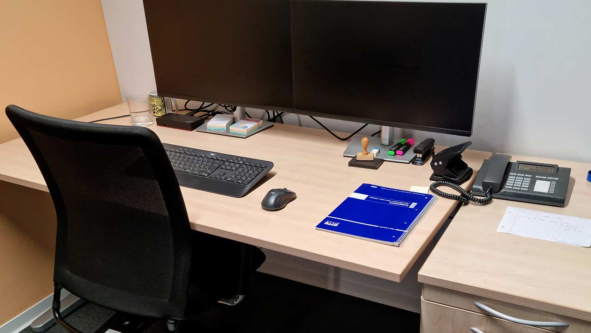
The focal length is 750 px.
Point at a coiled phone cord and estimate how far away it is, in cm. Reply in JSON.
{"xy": [462, 193], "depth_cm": 194.5}
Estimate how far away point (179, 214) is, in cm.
182.4
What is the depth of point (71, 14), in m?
2.696
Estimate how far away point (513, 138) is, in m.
2.226
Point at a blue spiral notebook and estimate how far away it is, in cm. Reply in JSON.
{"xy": [379, 214], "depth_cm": 185.7}
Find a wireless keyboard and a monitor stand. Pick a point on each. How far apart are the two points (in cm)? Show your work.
Wireless keyboard: at (215, 170), depth ≈ 210.6 cm
Monitor stand: at (380, 144), depth ≈ 227.1 cm
Difference across the image ≈ 48.6 cm
Depth difference = 227.1 - 210.6 = 16.5 cm
Straight-line distance = sqrt(difference across the image^2 + depth difference^2) = sqrt(48.6^2 + 16.5^2) = 51.3 cm
